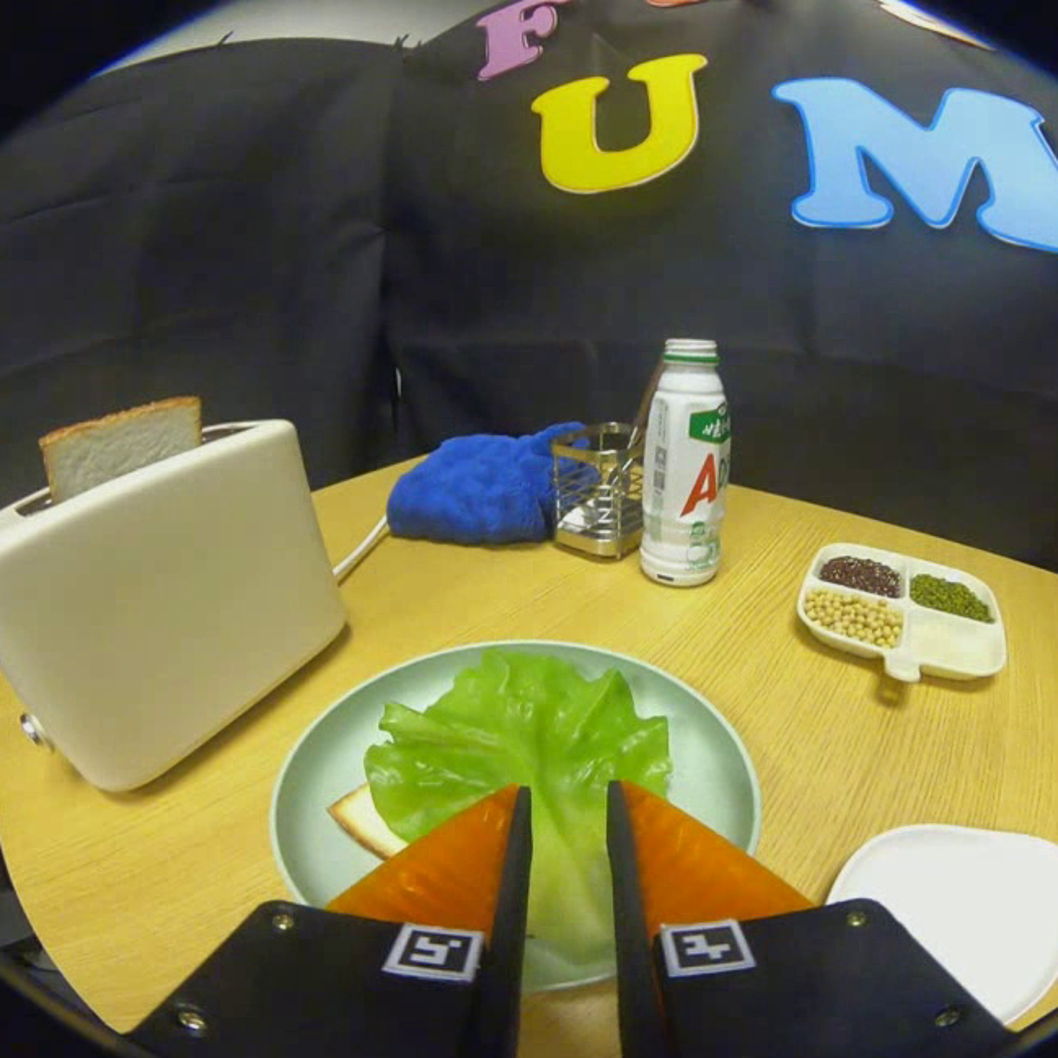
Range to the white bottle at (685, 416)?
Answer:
0.344 m
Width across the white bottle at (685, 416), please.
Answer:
0.060 m
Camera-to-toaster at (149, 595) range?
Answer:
0.193 m
